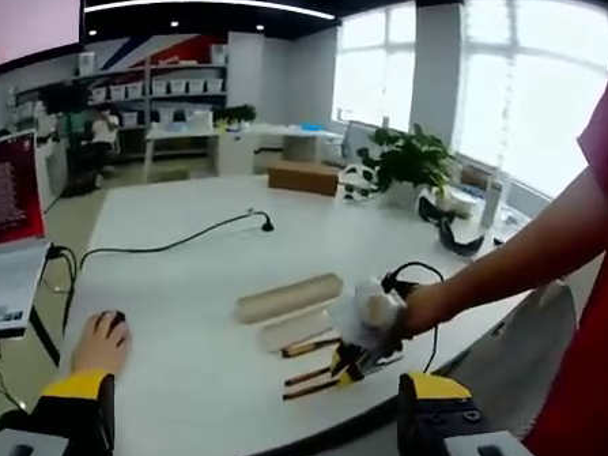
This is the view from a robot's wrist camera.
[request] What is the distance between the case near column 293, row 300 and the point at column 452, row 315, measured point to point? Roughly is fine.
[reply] ~13 in
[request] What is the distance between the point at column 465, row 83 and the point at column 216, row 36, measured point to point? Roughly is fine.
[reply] ~195 in
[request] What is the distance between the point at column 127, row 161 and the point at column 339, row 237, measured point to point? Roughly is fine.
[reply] ~205 in
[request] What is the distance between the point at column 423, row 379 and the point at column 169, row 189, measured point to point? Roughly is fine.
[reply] ~48 in
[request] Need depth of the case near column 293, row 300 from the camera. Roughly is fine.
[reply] ~22 in
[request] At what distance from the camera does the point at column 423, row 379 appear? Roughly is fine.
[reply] ~4 in
